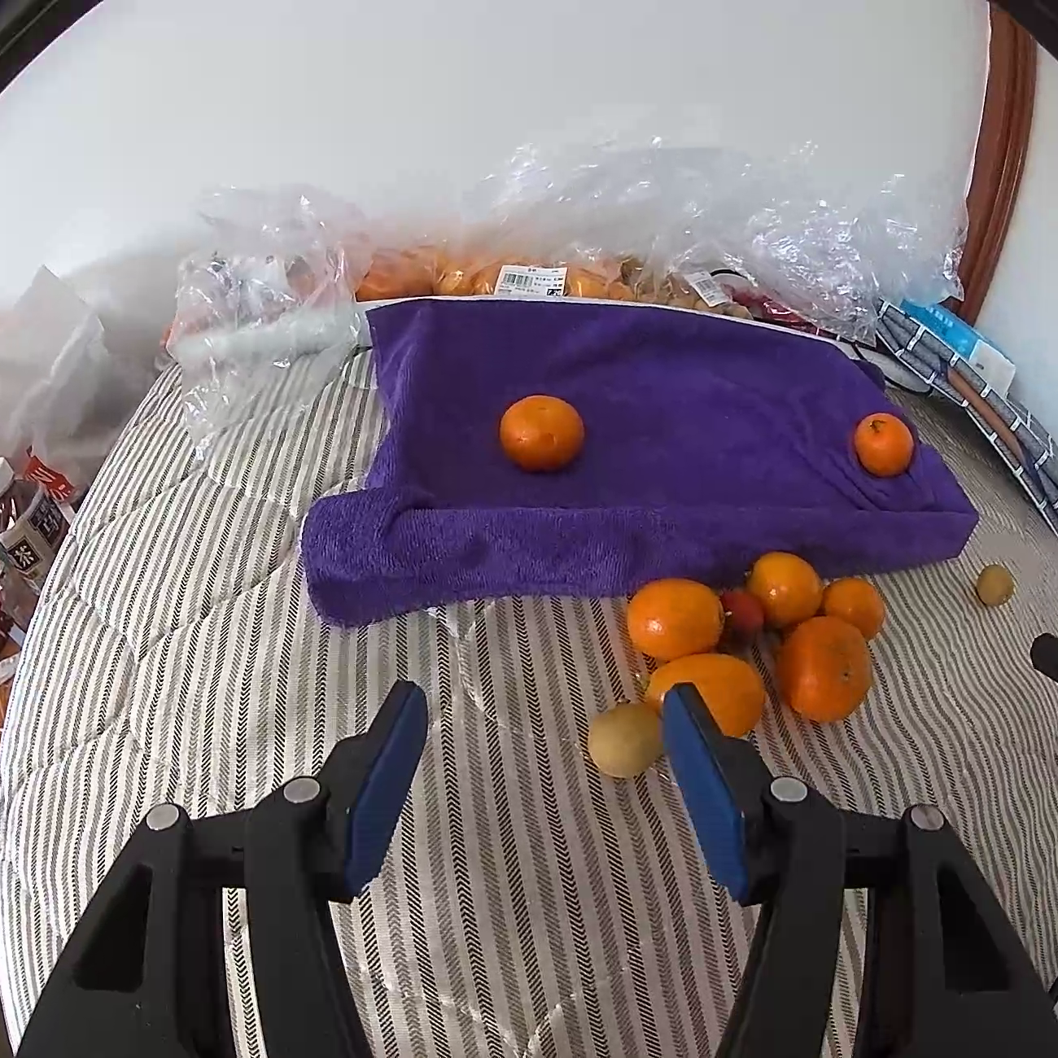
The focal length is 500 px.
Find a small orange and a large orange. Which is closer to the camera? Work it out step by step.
Small orange: at (541, 431), depth ≈ 22.6 cm
Large orange: at (672, 618), depth ≈ 17.2 cm
Depths: 17.2 < 22.6
Answer: large orange
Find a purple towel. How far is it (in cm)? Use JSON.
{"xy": [717, 456], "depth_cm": 26.8}
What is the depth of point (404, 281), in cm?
36.2
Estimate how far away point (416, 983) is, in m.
0.107
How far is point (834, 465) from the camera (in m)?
0.270
